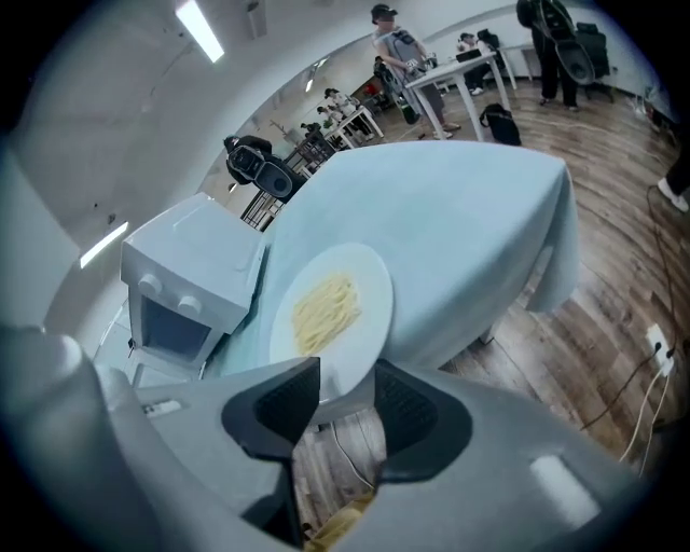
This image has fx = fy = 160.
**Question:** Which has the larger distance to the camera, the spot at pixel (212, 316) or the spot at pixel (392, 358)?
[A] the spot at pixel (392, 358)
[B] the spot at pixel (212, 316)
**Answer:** [B]

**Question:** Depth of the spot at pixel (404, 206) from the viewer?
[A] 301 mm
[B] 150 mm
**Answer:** [B]

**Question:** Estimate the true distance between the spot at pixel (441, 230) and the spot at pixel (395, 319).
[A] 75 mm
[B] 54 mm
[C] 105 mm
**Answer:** [A]

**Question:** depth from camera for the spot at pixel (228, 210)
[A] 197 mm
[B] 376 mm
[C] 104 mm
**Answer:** [B]

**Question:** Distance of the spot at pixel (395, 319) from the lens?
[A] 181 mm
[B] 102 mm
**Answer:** [B]

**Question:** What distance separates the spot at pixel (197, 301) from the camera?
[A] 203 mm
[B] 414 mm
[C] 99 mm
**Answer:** [A]

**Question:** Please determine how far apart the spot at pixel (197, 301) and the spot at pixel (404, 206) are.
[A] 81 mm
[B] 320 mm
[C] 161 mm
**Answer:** [B]

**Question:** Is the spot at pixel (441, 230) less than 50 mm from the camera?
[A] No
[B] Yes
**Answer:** [A]

